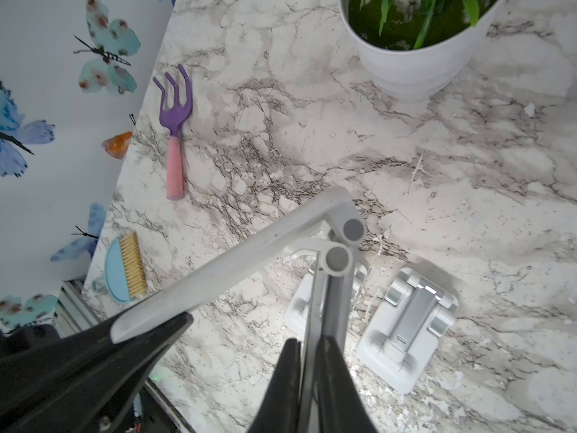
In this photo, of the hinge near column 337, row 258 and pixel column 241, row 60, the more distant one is pixel column 241, row 60.
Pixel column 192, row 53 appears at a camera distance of 44.1cm.
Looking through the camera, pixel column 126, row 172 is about 50.4cm away.
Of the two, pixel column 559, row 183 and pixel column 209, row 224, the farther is pixel column 209, row 224.
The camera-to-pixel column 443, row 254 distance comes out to 25.5cm.
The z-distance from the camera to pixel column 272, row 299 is 34.5cm.
